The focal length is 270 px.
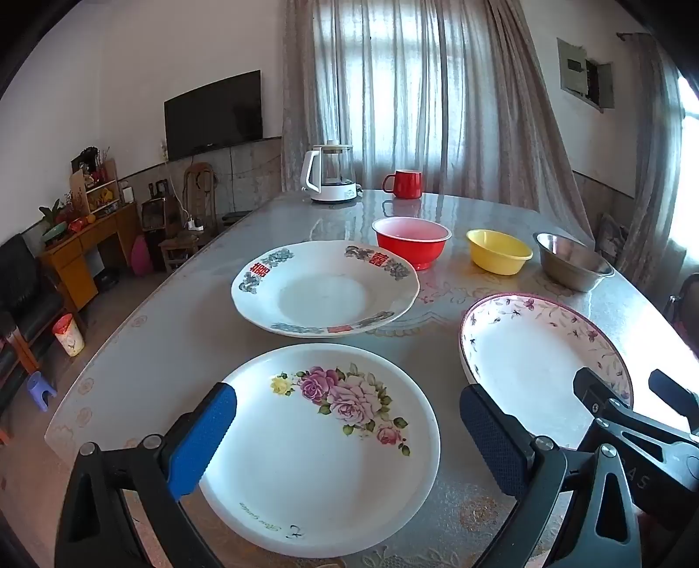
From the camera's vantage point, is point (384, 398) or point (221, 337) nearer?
point (384, 398)

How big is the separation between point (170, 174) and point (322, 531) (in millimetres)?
2587

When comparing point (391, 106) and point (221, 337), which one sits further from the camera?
point (391, 106)

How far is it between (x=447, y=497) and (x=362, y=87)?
6.441 feet

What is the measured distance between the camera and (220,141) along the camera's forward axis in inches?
64.16

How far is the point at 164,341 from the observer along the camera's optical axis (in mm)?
239

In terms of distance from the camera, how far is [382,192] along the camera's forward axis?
79.6 centimetres

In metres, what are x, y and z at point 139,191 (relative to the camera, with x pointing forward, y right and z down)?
(1.837, -1.981, -1.088)

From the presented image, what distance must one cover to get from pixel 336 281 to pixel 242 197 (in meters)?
1.990

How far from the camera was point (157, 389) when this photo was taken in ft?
0.612

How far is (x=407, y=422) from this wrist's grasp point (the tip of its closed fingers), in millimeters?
62

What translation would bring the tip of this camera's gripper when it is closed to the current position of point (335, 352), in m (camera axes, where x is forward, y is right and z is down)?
(0.062, -0.008, -0.001)

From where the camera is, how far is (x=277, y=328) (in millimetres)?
201

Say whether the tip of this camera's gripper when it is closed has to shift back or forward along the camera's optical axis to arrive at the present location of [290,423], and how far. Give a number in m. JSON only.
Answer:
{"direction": "forward", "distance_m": 0.034}

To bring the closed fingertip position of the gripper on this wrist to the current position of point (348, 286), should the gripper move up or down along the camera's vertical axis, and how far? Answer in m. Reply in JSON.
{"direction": "up", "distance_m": 0.056}

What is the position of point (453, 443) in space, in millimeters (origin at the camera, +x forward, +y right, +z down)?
(154, 72, 93)

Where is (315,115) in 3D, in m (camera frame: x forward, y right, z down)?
(1.495, -0.210, -1.296)

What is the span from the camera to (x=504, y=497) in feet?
0.375

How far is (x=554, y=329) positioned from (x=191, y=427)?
0.327 metres

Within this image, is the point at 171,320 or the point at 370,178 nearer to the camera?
the point at 171,320

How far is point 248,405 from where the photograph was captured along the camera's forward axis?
0.551 ft

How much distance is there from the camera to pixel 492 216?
62.3 cm

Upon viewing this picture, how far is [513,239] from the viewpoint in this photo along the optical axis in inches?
14.82

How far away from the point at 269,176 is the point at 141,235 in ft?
4.611

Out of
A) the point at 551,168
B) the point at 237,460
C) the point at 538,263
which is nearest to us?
the point at 237,460

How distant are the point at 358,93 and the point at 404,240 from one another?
168.6 cm

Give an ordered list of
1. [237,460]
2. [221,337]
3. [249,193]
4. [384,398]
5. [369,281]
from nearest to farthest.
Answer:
[237,460] → [384,398] → [221,337] → [369,281] → [249,193]
